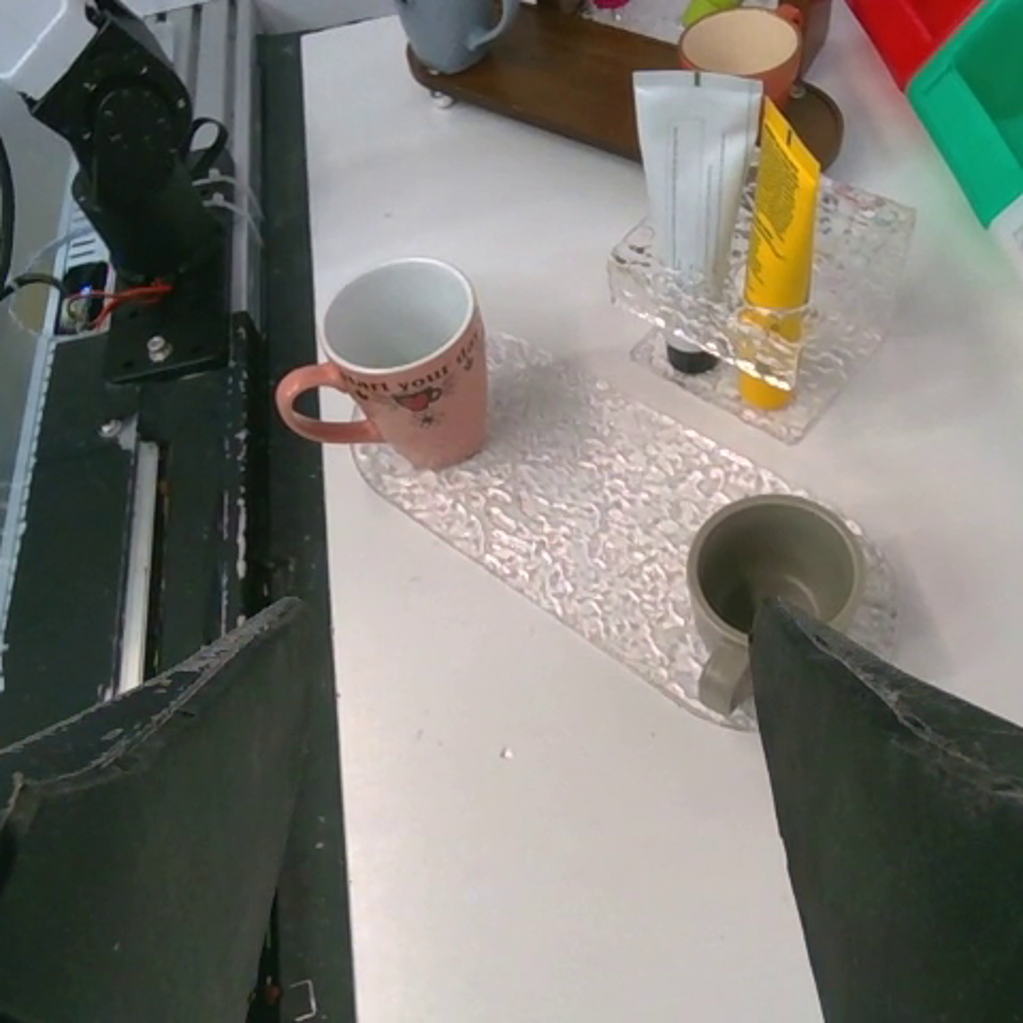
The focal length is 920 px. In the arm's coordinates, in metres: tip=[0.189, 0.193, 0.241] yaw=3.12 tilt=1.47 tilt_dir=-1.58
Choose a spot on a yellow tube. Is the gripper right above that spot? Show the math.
Yellow tube: at (778, 278)
Going straight down, the gripper lands at: (631, 892)
Offset right in the picture ≈ 0.079 m
Offset up in the picture ≈ 0.220 m
Picture right, in the arm's axes = (cos(yaw), sin(yaw)) = (cos(3.12), sin(3.12)) = (-1.000, 0.022)
Picture up, in the arm's axes = (-sin(yaw), cos(yaw)) = (-0.022, -1.000)
Move = offset right * picture right + offset up * picture up = 0.079 * (-1.000, 0.022) + 0.220 * (-0.022, -1.000) = (-0.084, -0.218) m
Goal = tip + move = (0.189, 0.193) + (-0.084, -0.218) = (0.105, -0.025) m
Distance to move = sqrt((-0.084)^2 + (-0.218)^2) = 0.234 m
Lined up (within 0.02 m)? 0.234 >= 0.02, so no
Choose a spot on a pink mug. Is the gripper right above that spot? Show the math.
Pink mug: at (401, 320)
Going straight down, the gripper lands at: (631, 892)
Offset right in the picture ≈ -0.088 m
Offset up in the picture ≈ 0.237 m
Picture right, in the arm's axes = (cos(yaw), sin(yaw)) = (cos(3.12), sin(3.12)) = (-1.000, 0.022)
Picture up, in the arm's axes = (-sin(yaw), cos(yaw)) = (-0.022, -1.000)
Move = offset right * picture right + offset up * picture up = -0.088 * (-1.000, 0.022) + 0.237 * (-0.022, -1.000) = (0.083, -0.239) m
Goal = tip + move = (0.189, 0.193) + (0.083, -0.239) = (0.272, -0.046) m
Distance to move = sqrt(0.083^2 + (-0.239)^2) = 0.253 m
Lined up (within 0.02 m)? 0.253 >= 0.02, so no
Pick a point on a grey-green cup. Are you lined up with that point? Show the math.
Grey-green cup: at (772, 548)
Going straight down, the gripper lands at: (631, 892)
Offset right in the picture ≈ 0.067 m
Offset up in the picture ≈ 0.126 m
Picture right, in the arm's axes = (cos(yaw), sin(yaw)) = (cos(3.12), sin(3.12)) = (-1.000, 0.022)
Picture up, in the arm's axes = (-sin(yaw), cos(yaw)) = (-0.022, -1.000)
Move = offset right * picture right + offset up * picture up = 0.067 * (-1.000, 0.022) + 0.126 * (-0.022, -1.000) = (-0.070, -0.125) m
Goal = tip + move = (0.189, 0.193) + (-0.070, -0.125) = (0.119, 0.068) m
Distance to move = sqrt((-0.070)^2 + (-0.125)^2) = 0.143 m
Lined up (within 0.02 m)? 0.143 >= 0.02, so no
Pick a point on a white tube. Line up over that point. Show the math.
White tube: at (697, 107)
Going straight down, the gripper lands at: (631, 892)
Offset right in the picture ≈ 0.049 m
Offset up in the picture ≈ 0.256 m
Picture right, in the arm's axes = (cos(yaw), sin(yaw)) = (cos(3.12), sin(3.12)) = (-1.000, 0.022)
Picture up, in the arm's axes = (-sin(yaw), cos(yaw)) = (-0.022, -1.000)
Move = offset right * picture right + offset up * picture up = 0.049 * (-1.000, 0.022) + 0.256 * (-0.022, -1.000) = (-0.055, -0.255) m
Goal = tip + move = (0.189, 0.193) + (-0.055, -0.255) = (0.134, -0.062) m
Distance to move = sqrt((-0.055)^2 + (-0.255)^2) = 0.261 m
Already lined up (within 0.02 m)? 0.261 >= 0.02, so no
